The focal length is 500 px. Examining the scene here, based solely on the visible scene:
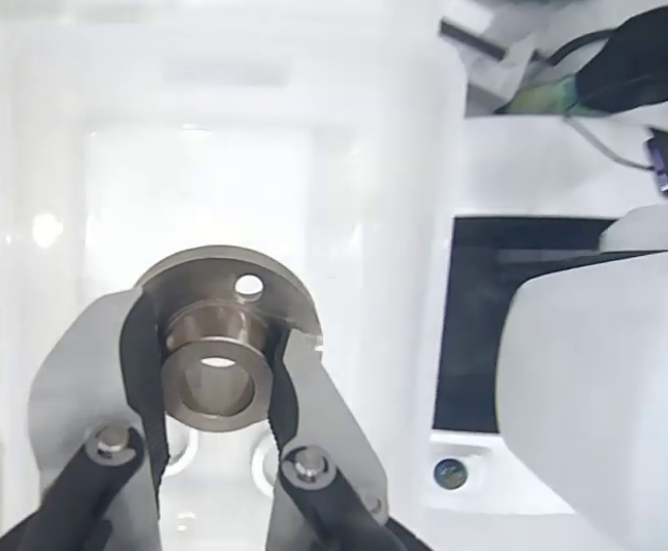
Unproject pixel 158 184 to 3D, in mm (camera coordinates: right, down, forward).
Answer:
(-105, -57, 294)

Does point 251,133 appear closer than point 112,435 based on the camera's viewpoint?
No

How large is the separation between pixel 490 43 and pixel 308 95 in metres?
0.87

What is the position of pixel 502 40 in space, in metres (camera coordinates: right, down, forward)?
(0.310, -0.442, 1.081)

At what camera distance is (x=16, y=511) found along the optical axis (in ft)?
0.89

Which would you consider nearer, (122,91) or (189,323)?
(189,323)

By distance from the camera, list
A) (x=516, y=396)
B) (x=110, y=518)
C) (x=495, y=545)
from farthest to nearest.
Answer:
1. (x=495, y=545)
2. (x=516, y=396)
3. (x=110, y=518)

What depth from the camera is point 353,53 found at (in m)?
0.23

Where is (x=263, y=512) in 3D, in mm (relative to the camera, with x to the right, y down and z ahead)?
(-42, 154, 306)

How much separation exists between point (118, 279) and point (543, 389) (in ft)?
0.93

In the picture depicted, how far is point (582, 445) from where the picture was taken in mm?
311

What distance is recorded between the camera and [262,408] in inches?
4.96

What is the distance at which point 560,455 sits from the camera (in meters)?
0.34

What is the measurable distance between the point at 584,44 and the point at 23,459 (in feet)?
4.07

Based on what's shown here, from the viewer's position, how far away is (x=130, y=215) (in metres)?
0.29

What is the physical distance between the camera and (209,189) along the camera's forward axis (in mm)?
301

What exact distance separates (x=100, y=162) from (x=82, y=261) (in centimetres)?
6.1

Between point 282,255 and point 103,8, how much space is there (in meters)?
0.18

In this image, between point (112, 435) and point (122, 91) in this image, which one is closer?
point (112, 435)

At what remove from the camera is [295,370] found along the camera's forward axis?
107mm

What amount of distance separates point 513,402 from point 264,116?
0.27m

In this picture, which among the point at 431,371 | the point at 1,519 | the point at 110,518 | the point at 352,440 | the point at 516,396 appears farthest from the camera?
the point at 516,396

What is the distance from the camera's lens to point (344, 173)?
12.57 inches
